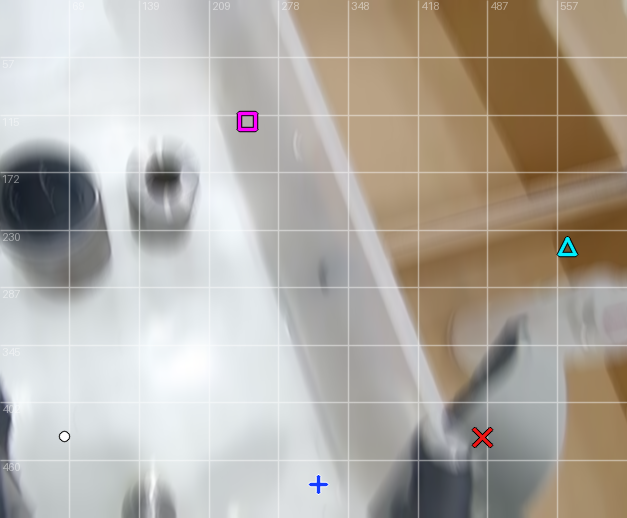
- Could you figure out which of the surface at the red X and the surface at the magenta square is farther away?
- the surface at the magenta square
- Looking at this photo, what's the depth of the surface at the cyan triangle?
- 35.4 cm
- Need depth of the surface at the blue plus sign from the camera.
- 24.0 cm
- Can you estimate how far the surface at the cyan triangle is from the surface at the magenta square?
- 25.2 cm
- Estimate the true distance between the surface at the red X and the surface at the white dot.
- 20.8 cm
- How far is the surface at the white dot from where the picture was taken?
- 20.1 cm
